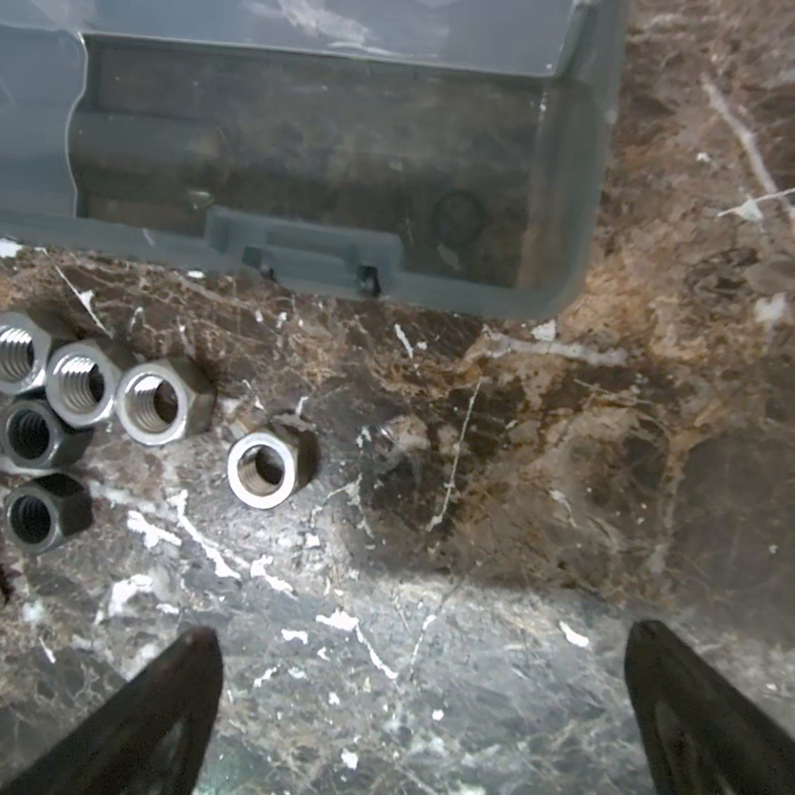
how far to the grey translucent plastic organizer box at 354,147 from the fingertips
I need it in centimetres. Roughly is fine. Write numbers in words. Thirteen centimetres
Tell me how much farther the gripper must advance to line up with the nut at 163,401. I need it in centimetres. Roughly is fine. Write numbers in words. Seven centimetres
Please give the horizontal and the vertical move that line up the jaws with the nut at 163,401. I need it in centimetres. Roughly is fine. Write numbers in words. Left by eight centimetres; up by two centimetres
